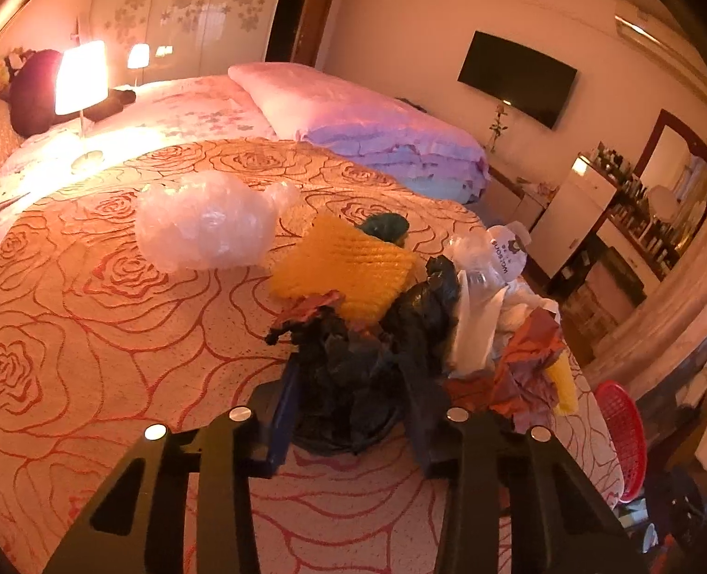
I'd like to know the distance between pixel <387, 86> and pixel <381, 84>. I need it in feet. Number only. 0.4
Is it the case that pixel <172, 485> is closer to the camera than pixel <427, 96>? Yes
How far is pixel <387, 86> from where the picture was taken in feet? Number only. 8.3
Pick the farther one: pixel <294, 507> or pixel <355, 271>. pixel <355, 271>
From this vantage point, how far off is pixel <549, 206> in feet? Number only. 4.2
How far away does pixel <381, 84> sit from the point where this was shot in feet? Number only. 8.5
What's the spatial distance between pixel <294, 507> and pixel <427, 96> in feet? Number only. 9.4
